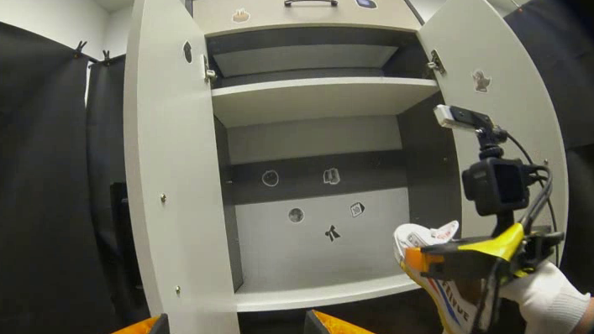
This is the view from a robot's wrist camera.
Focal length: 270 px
Tell me whether the spot at (x=386, y=207) is closer to the camera than the spot at (x=465, y=217). Write 1 for yes and 0 for no.
0
Looking at this photo, what's the depth of the spot at (x=377, y=185)? Tell me briefly.
The spot at (x=377, y=185) is at a depth of 72.9 cm.
Compute the depth of the spot at (x=236, y=285) in camera coordinates. Tell me briefly.
The spot at (x=236, y=285) sits 53.2 cm from the camera.
Which of the spot at (x=124, y=19) and the spot at (x=190, y=99) is the camera farther from? Answer in a sentence.
Comparing the spot at (x=190, y=99) and the spot at (x=124, y=19), the more distant object is the spot at (x=124, y=19).
Distance of the spot at (x=380, y=24) from the lens? Answer in a sentence.
The spot at (x=380, y=24) has a depth from the camera of 50.1 cm.
Give an estimate of the distance between the spot at (x=190, y=99) and the spot at (x=465, y=217). Answer in a sentence.
The real-world distance between the spot at (x=190, y=99) and the spot at (x=465, y=217) is approximately 52.5 cm.
Estimate the true distance between the spot at (x=124, y=19) and the spot at (x=386, y=207). Answer in a sentence.
As the crow flies, the spot at (x=124, y=19) to the spot at (x=386, y=207) is 202.1 cm.
